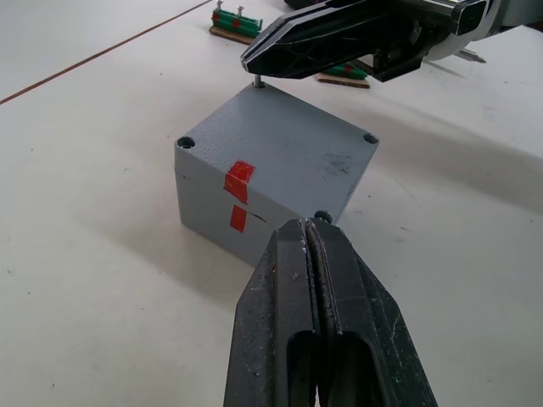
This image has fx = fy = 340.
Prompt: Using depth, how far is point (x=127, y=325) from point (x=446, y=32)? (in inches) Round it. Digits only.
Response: 8

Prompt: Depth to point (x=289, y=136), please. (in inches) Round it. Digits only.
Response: 6

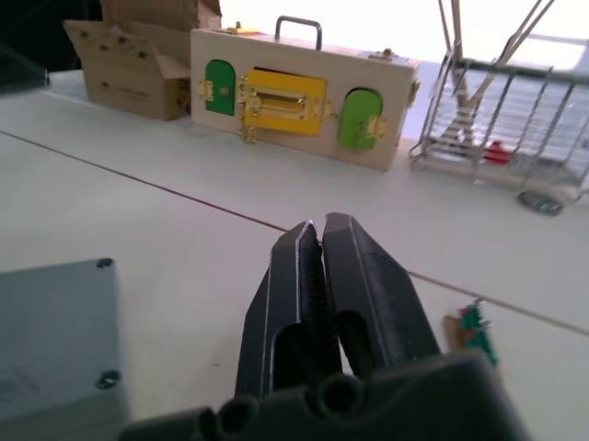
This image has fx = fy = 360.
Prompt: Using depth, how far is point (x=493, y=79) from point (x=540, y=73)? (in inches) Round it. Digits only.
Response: 2

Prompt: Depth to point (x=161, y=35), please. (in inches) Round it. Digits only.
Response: 19

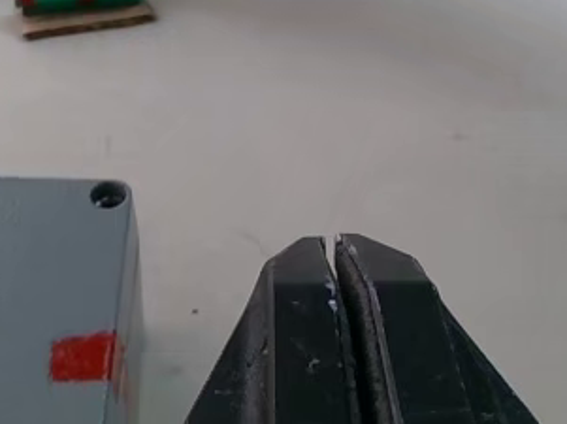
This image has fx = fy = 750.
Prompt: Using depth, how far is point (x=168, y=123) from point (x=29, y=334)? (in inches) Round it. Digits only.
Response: 5

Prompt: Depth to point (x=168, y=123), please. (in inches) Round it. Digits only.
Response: 10

